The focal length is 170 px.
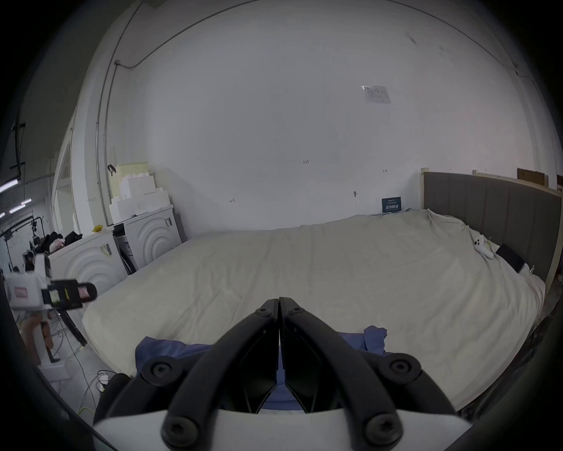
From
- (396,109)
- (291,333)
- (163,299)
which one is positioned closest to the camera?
(291,333)

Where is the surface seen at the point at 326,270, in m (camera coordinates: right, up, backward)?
(0.168, -0.168, -0.606)

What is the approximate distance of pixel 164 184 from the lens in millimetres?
1453

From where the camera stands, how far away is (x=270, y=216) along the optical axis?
4.462 feet

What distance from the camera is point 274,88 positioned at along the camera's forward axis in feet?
3.475

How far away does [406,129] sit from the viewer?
969 mm

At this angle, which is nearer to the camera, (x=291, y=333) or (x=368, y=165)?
(x=291, y=333)

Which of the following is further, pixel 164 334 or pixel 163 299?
pixel 163 299

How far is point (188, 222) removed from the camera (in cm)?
151.9

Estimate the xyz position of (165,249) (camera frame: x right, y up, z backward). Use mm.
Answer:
(-1000, -204, -1227)

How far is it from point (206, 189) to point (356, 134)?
1332 millimetres

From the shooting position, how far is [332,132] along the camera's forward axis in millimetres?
1103

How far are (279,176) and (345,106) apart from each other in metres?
0.771

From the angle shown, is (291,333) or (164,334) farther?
(164,334)

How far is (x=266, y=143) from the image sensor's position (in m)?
1.206

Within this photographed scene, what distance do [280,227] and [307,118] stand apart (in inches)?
35.14

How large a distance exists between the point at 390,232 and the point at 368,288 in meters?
0.482

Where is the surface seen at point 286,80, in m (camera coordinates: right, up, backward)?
(0.037, 1.156, -1.024)

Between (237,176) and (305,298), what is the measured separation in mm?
1127

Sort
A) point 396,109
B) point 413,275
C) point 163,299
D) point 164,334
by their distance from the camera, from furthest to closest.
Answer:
1. point 396,109
2. point 163,299
3. point 413,275
4. point 164,334

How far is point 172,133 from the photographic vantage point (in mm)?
1288

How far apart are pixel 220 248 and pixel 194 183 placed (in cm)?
78.0

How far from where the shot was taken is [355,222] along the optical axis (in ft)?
3.504
